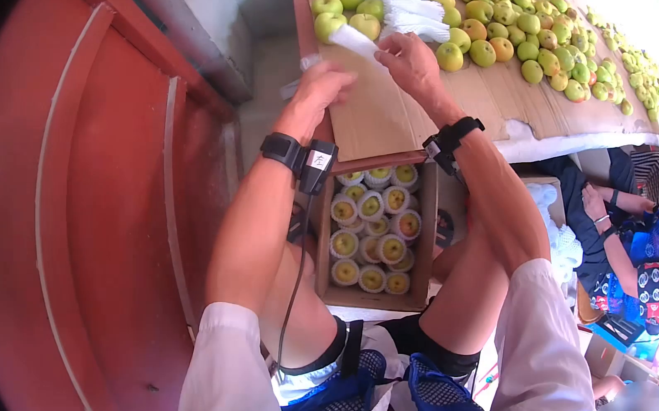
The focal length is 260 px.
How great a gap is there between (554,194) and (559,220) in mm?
83

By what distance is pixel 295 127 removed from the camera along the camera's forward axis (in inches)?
12.23

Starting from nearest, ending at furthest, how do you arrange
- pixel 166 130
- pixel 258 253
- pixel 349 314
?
1. pixel 258 253
2. pixel 166 130
3. pixel 349 314

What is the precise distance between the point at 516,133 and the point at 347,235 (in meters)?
0.510

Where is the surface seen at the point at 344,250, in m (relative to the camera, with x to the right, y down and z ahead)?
(0.040, 0.126, 0.702)

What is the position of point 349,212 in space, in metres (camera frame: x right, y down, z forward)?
(0.051, 0.018, 0.666)

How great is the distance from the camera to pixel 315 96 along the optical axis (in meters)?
0.319

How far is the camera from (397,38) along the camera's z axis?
326 millimetres

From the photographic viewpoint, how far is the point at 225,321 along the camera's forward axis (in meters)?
0.220

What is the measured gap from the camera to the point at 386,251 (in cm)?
64.9

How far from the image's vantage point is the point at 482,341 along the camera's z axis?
34.1 cm

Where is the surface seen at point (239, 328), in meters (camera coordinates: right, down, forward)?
(-0.092, 0.122, 0.223)

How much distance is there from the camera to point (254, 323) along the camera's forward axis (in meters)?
0.249

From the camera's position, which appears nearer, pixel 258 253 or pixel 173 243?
pixel 258 253

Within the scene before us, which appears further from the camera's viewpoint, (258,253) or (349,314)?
(349,314)

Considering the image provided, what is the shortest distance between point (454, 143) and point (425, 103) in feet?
0.222

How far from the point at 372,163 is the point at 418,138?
0.094 m

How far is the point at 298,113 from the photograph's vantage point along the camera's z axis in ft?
1.016

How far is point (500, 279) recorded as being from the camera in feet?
1.012

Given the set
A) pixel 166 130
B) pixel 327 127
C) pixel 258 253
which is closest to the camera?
pixel 258 253

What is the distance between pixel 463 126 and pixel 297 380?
0.497 meters

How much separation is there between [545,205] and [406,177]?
0.445 meters
